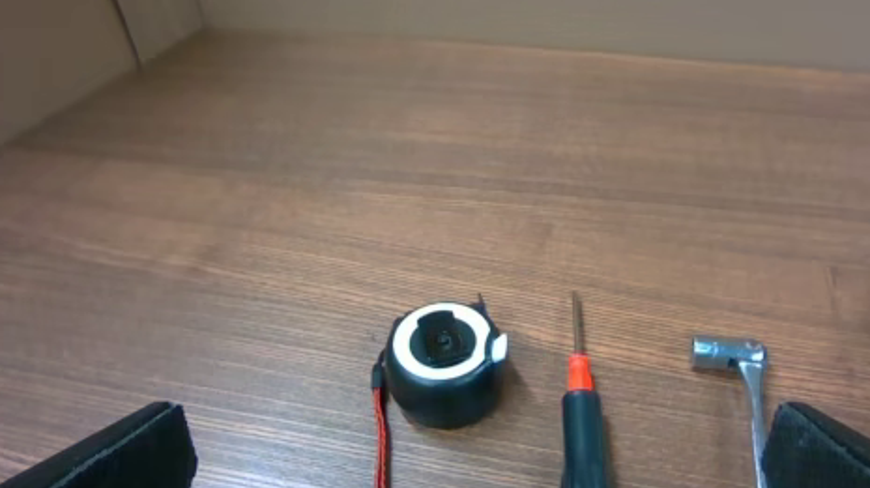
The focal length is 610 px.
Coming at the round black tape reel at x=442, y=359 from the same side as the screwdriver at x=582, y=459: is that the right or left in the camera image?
Right.

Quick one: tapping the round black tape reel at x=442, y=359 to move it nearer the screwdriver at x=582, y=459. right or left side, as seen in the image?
Left.

